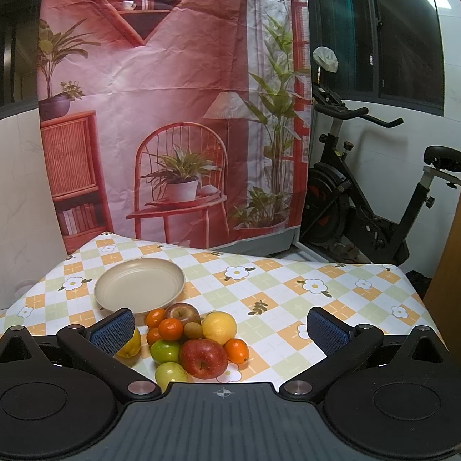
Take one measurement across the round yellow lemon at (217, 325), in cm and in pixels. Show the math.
Physical span ≈ 5.7 cm
Opposite edges: (203, 320), (236, 334)
Span in pixels = √((236 - 203)² + (334 - 320)²) = 36 px
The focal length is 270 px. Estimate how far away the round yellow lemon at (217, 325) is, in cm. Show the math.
Distance from the camera = focal length × physical span / span in pixels = 270 × 5.7 / 36 = 42.8 cm
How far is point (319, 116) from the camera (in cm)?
130.8
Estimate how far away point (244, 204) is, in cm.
129.4
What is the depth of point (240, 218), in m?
1.32
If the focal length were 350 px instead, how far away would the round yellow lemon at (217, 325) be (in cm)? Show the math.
Distance from the camera = focal length × physical span / span in pixels = 350 × 5.7 / 36 = 55.4 cm
